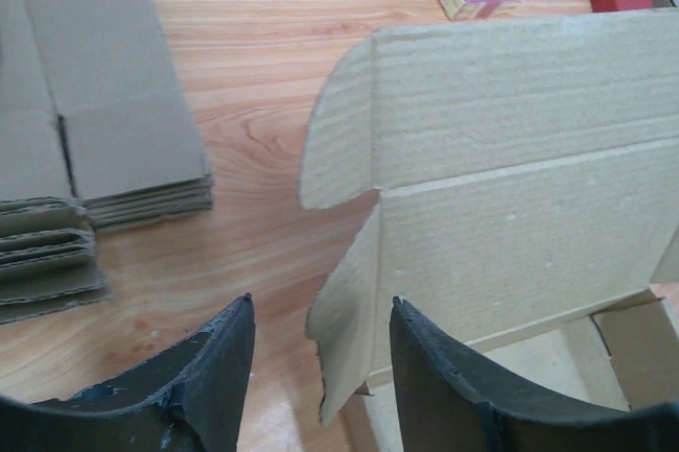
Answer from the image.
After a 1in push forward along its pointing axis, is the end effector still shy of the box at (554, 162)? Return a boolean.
true
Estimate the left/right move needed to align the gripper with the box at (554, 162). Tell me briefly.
Approximately 3.4in to the right.
